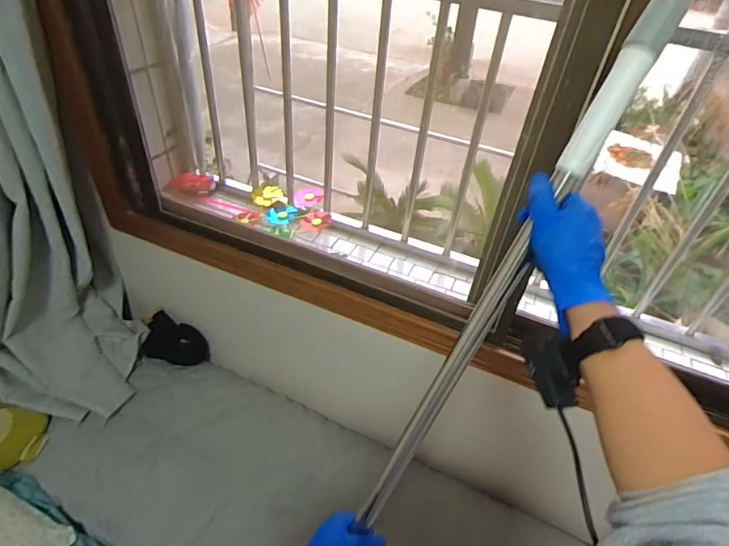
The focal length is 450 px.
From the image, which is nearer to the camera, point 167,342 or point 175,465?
point 175,465

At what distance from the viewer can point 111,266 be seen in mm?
1439

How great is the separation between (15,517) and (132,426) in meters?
0.319

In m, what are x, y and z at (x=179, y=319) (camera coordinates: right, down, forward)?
(-0.618, 0.156, 1.527)

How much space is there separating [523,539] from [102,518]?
42.90 inches

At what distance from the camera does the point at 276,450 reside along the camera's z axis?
4.275 ft

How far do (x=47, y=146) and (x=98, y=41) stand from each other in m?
0.266

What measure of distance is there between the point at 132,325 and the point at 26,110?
763 millimetres

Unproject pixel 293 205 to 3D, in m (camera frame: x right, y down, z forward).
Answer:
(-0.210, -0.200, 1.352)

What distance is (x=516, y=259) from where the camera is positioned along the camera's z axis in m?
0.470

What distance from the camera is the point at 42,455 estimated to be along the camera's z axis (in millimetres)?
1238

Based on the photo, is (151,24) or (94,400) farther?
(94,400)

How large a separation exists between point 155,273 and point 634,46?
1493mm

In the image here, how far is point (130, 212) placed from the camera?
1279 millimetres

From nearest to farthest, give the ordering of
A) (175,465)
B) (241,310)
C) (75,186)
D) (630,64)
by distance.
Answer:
1. (630,64)
2. (75,186)
3. (175,465)
4. (241,310)

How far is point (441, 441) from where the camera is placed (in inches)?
49.91

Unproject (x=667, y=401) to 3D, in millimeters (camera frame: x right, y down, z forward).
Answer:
(228, 96, 338)

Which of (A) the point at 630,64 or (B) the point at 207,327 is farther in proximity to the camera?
(B) the point at 207,327

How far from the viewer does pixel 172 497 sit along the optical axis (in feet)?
3.971

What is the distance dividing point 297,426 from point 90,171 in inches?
35.48

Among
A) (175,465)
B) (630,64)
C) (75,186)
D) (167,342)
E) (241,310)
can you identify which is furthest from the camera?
(241,310)

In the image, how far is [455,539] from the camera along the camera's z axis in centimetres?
124.1

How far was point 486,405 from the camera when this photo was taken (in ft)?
4.030
